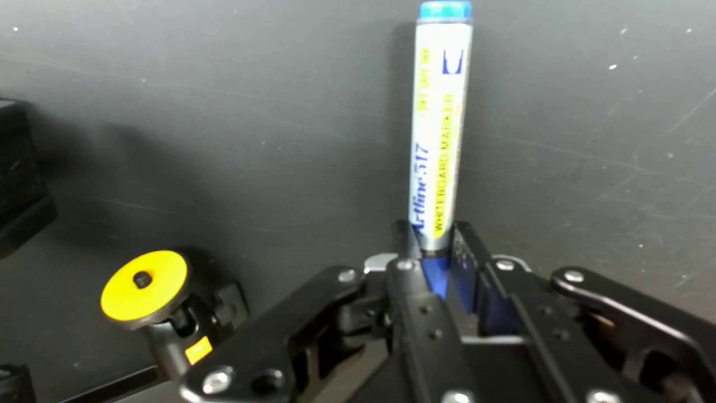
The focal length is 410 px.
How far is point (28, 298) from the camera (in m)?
0.215
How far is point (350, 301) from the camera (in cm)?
11.5
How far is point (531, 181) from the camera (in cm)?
18.2
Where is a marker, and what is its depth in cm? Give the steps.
Position in the image: (443, 29)
Opposite edges: (412, 126), (462, 129)
Size in pixels = sqrt((462 - 412)^2 + (129 - 126)^2) = 50 px
Physical size: about 1.8 cm
Depth = focal length * physical size / size in pixels = 410 * 1.8 / 50 = 14.8 cm
